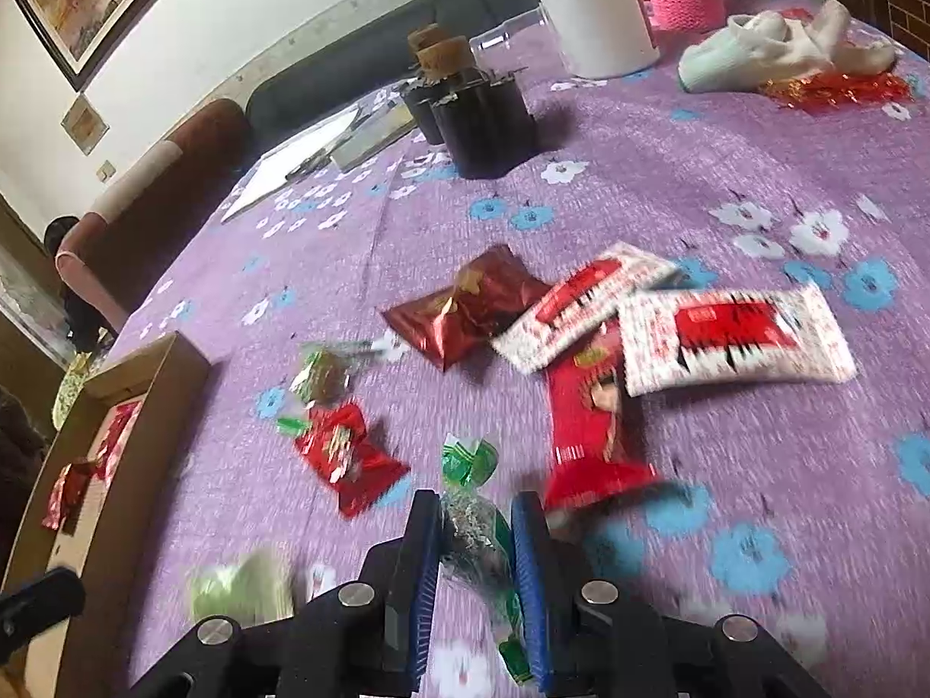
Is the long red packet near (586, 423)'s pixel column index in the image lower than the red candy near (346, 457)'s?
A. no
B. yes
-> A
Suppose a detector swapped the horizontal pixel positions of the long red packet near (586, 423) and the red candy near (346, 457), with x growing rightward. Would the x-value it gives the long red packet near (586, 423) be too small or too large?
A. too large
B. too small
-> B
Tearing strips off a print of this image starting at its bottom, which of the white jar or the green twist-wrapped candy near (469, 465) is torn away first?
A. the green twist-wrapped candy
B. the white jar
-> A
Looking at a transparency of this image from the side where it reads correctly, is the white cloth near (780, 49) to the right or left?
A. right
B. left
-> A
